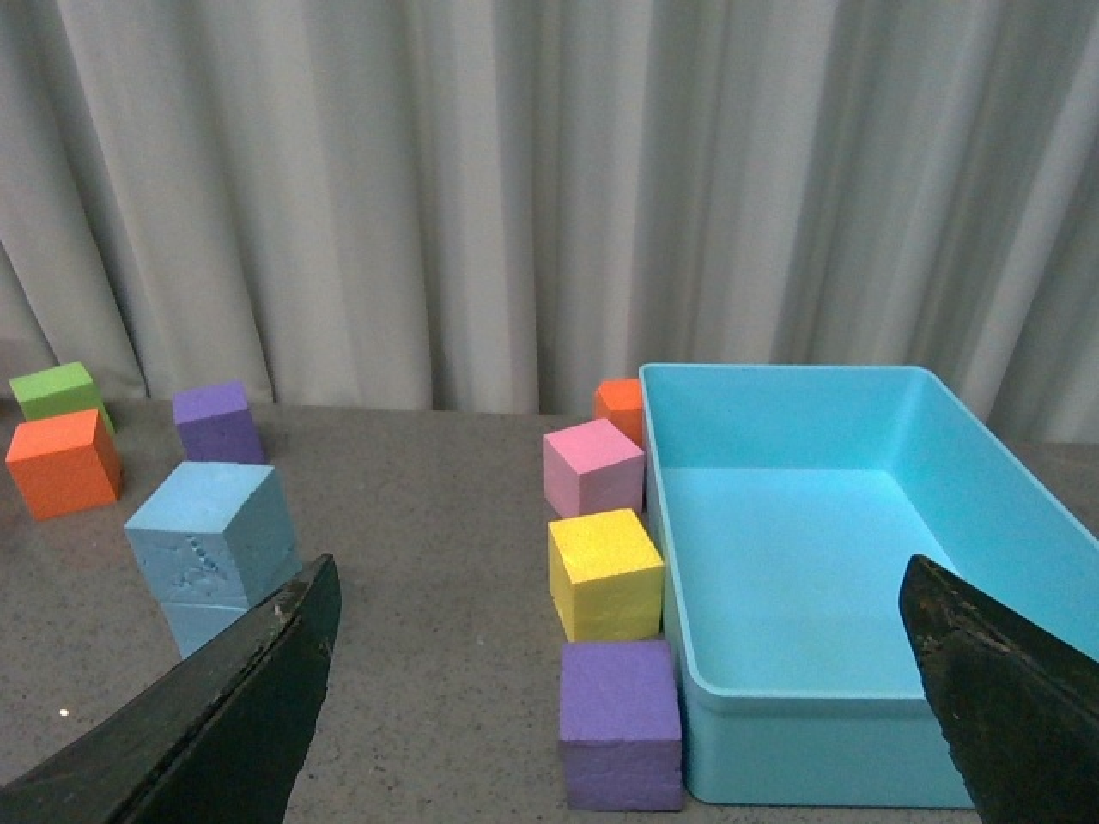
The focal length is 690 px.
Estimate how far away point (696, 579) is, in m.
0.483
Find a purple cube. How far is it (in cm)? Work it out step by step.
Position in the image: (619, 723)
Opposite edges: (558, 728), (680, 725)
Size in the image = √((680 - 558)² + (728 - 725)²) = 122 px
Real size ≈ 5.7 cm
Distance = focal length × real size / size in the image = 690 × 5.7 / 122 = 32.2 cm
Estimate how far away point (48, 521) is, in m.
0.550
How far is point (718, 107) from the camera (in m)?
0.606
